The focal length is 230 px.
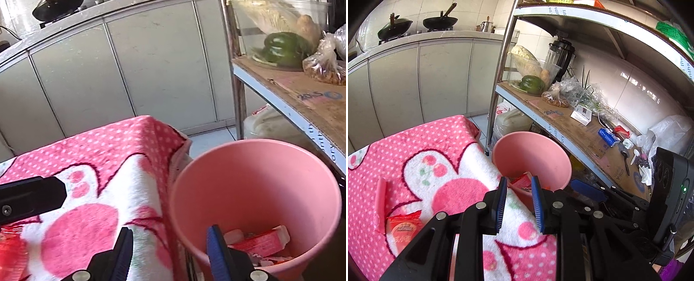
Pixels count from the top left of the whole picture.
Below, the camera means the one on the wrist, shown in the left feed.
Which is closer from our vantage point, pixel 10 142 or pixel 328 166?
pixel 328 166

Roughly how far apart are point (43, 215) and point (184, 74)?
3.027ft

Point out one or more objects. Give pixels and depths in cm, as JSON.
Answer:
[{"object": "pink bin", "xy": [257, 179], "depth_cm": 37.9}, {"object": "bin stand grey kitchen cabinets", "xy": [111, 74], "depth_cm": 103.0}, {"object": "blanket", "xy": [129, 157], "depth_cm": 31.3}]

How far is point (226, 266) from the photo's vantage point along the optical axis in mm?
78

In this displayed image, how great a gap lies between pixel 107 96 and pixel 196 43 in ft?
1.582

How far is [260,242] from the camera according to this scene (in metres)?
0.372

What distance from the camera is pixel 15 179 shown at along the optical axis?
1.238ft

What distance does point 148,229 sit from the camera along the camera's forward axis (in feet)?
0.702

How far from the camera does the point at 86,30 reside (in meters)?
0.907

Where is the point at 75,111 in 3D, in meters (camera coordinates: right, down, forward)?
(-0.482, -0.155, 1.096)

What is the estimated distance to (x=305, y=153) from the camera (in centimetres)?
30.2

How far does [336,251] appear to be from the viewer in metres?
0.398

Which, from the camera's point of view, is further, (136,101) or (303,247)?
(136,101)

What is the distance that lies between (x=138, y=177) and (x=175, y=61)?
2.826 feet

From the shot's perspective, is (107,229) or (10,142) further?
(10,142)

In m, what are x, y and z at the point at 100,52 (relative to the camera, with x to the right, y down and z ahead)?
(-0.320, -0.403, 0.970)

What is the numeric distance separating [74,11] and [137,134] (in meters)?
1.126

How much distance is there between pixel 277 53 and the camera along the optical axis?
431 millimetres
